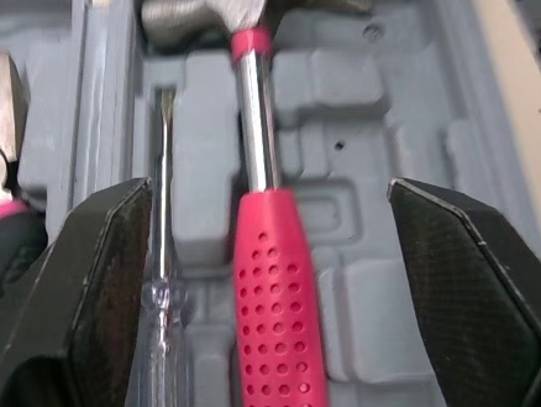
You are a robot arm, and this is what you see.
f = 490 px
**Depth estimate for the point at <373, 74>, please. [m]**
Depth: 0.151 m.

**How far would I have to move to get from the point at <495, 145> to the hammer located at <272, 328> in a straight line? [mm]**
Approximately 84 mm.

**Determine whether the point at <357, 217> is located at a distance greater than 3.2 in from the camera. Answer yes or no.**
Yes

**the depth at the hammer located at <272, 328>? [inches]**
It's 4.9 in away.

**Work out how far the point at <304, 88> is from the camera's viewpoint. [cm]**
Roughly 15.1 cm from the viewpoint.

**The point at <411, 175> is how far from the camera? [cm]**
That's 14.6 cm.

